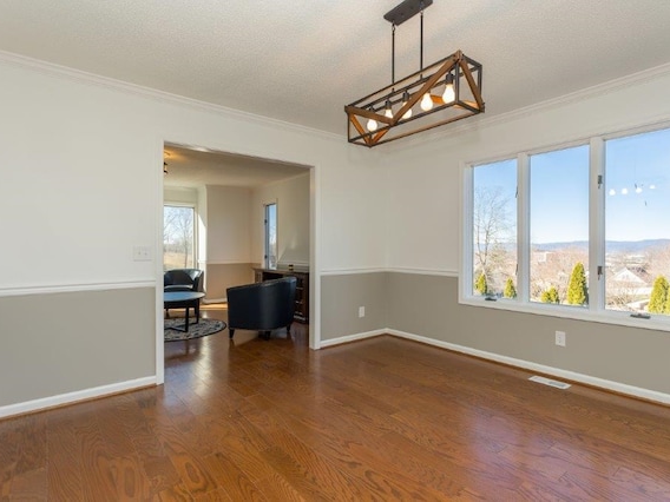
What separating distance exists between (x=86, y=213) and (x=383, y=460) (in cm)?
284

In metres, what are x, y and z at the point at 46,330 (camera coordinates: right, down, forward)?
(-2.16, 0.60, 2.86)

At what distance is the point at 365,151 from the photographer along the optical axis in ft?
15.9

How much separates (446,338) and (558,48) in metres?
3.03

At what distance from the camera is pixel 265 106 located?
3634 mm

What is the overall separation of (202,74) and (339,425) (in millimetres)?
2820

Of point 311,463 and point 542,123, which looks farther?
point 542,123

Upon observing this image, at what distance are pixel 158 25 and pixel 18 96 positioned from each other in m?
1.32

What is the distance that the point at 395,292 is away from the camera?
4.99m

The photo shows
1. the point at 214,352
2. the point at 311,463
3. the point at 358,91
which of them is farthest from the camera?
the point at 214,352

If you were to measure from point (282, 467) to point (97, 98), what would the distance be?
308 centimetres

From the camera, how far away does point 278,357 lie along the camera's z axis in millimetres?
4105

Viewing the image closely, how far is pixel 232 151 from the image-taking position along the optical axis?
375 centimetres

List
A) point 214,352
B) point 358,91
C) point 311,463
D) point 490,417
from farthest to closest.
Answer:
1. point 214,352
2. point 358,91
3. point 490,417
4. point 311,463

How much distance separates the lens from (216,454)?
221 cm

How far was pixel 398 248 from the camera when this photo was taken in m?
4.97

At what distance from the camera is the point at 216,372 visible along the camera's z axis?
11.8 feet

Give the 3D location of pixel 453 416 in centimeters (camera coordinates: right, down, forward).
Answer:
(85, 119, 266)

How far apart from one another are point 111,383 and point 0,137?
2004 millimetres

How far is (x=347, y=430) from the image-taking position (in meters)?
2.48

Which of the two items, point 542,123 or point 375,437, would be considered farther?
point 542,123

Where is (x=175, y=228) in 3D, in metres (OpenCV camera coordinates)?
(-3.45, -0.50, 8.19)

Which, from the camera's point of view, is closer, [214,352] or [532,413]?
[532,413]
